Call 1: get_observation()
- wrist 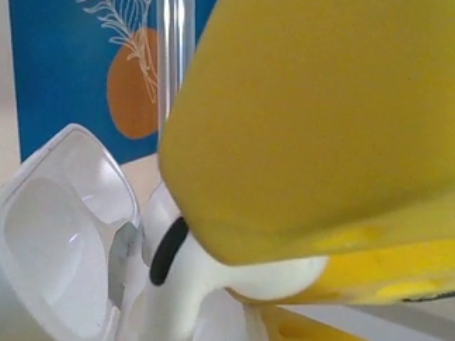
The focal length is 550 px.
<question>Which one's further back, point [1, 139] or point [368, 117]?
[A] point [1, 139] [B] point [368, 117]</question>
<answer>[A] point [1, 139]</answer>
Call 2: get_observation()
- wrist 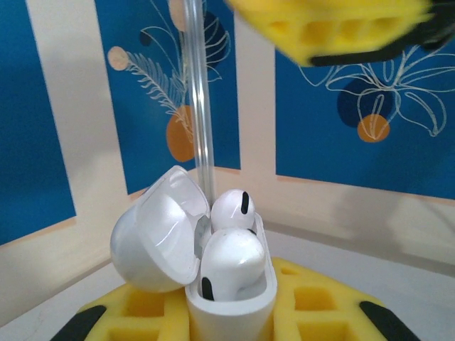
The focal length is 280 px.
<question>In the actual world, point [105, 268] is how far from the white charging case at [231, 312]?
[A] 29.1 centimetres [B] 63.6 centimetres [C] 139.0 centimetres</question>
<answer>[B] 63.6 centimetres</answer>
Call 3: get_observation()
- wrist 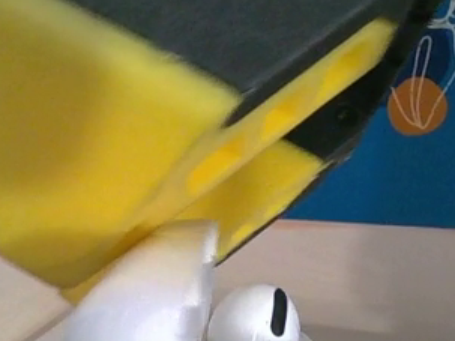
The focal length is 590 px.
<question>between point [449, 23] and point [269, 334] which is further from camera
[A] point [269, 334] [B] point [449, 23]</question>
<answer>[B] point [449, 23]</answer>
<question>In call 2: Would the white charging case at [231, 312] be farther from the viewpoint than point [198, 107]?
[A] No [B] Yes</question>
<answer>[A] No</answer>
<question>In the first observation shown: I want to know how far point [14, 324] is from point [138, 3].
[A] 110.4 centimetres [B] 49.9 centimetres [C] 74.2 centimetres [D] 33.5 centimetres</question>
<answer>[C] 74.2 centimetres</answer>
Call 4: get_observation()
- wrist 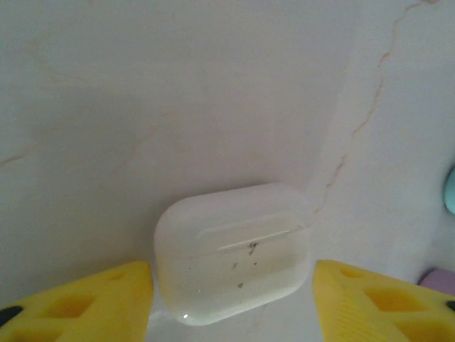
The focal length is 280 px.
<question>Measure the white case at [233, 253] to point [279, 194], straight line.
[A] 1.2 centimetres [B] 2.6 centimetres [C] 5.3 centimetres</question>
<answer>[B] 2.6 centimetres</answer>
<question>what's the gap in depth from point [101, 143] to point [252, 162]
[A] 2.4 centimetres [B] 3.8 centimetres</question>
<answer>[A] 2.4 centimetres</answer>
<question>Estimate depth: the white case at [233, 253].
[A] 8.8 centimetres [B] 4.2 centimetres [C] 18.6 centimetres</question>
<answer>[A] 8.8 centimetres</answer>
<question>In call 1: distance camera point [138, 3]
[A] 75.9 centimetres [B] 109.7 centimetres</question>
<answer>[A] 75.9 centimetres</answer>
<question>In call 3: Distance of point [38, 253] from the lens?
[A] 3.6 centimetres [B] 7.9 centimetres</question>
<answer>[B] 7.9 centimetres</answer>
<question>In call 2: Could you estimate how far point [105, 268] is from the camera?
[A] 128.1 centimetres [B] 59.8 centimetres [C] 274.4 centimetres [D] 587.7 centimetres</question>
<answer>[B] 59.8 centimetres</answer>
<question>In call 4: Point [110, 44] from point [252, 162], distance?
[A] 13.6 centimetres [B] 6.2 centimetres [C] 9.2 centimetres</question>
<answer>[B] 6.2 centimetres</answer>
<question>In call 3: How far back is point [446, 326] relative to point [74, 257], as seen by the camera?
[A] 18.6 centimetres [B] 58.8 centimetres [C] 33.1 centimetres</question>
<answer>[B] 58.8 centimetres</answer>
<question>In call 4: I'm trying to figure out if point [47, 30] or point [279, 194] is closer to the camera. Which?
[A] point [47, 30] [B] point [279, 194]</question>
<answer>[A] point [47, 30]</answer>
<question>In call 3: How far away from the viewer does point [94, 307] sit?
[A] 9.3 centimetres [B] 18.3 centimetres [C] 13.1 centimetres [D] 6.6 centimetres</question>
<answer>[D] 6.6 centimetres</answer>
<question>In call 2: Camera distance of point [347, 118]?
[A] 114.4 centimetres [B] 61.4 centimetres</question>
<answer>[B] 61.4 centimetres</answer>
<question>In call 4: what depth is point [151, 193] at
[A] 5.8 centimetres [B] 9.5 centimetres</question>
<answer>[B] 9.5 centimetres</answer>
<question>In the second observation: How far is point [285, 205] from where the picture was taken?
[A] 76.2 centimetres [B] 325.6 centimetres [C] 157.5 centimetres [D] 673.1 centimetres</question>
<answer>[A] 76.2 centimetres</answer>
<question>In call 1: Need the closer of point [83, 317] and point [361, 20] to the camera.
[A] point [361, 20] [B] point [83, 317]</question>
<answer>[A] point [361, 20]</answer>
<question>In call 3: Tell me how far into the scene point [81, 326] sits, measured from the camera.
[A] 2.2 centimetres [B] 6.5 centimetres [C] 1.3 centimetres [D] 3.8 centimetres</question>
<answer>[B] 6.5 centimetres</answer>
